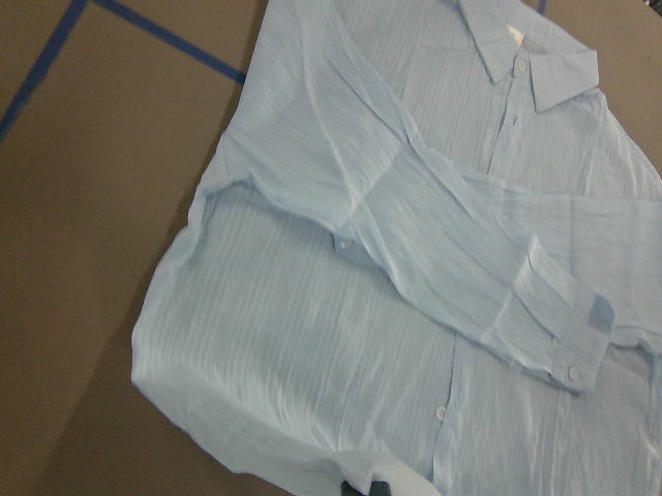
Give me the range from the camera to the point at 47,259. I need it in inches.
12.5 inches
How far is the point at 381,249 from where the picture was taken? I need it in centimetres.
42.1 centimetres
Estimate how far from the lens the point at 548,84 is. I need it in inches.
21.4 inches
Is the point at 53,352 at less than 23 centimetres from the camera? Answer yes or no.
no
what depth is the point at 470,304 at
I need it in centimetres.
45.0 centimetres
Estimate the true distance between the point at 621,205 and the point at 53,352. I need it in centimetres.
58.9 centimetres
